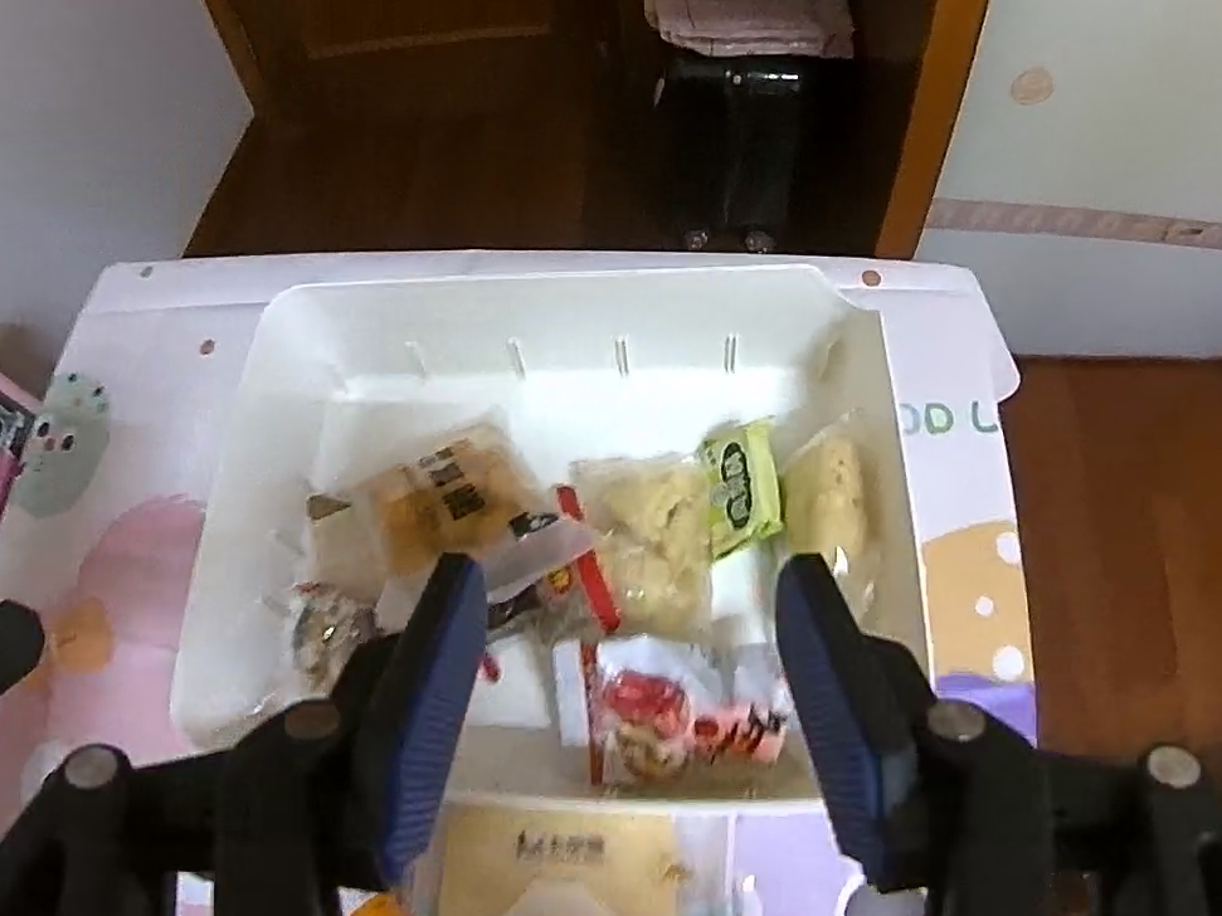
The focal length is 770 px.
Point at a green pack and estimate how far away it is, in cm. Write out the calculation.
Position in the image: (741, 488)
Endpoints: (733, 427), (748, 543)
Span in pixels = sqrt((748 - 733)^2 + (543 - 427)^2) = 117 px
Actual span ≈ 5.8 cm
Distance = focal length * actual span / span in pixels = 770 * 5.8 / 117 = 38.2 cm
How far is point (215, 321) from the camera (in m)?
0.484
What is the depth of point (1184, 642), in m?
0.904
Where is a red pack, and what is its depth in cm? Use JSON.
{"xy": [666, 715], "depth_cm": 27.4}
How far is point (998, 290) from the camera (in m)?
1.026
